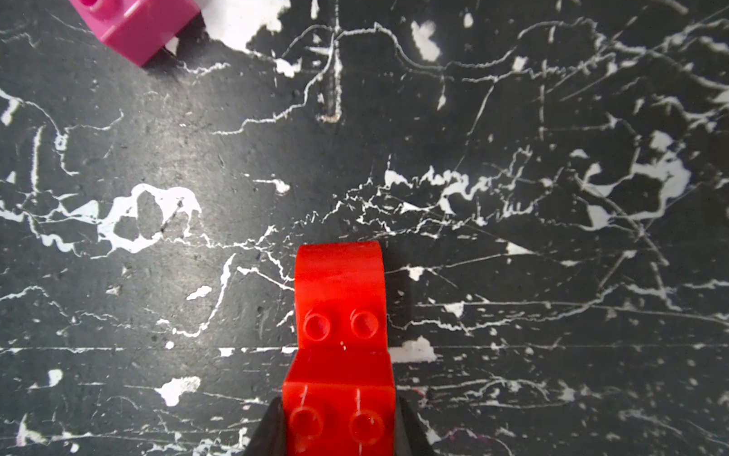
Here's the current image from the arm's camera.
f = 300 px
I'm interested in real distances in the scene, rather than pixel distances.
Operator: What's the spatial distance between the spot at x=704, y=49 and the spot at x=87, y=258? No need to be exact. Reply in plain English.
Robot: The distance of the spot at x=704, y=49 from the spot at x=87, y=258 is about 0.25 m.
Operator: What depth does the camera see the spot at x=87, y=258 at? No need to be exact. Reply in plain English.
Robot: Measured from the camera, the spot at x=87, y=258 is 0.12 m away.
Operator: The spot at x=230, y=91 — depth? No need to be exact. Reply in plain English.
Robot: The camera is separated from the spot at x=230, y=91 by 0.12 m.
